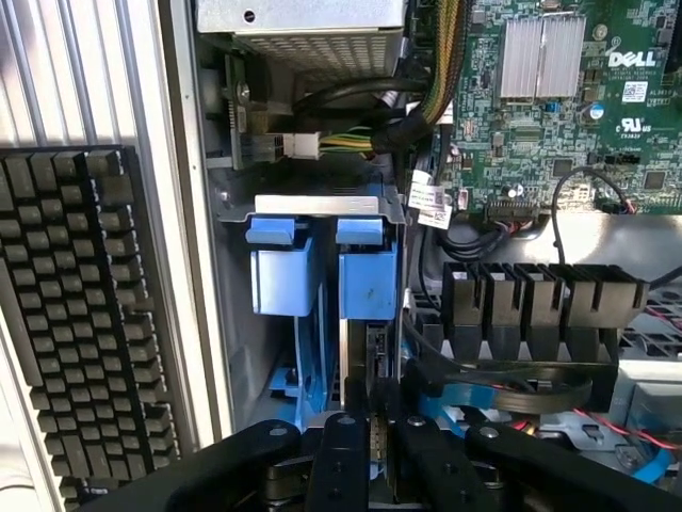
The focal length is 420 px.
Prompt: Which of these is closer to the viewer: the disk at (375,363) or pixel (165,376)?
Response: the disk at (375,363)

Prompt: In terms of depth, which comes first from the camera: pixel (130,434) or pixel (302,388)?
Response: Pixel (302,388) is closer to the camera.

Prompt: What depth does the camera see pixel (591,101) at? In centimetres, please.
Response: It's roughly 25.5 cm from the lens.

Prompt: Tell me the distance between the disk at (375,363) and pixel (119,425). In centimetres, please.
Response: They're about 28.9 cm apart.

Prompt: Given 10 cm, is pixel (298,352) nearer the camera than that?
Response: No.

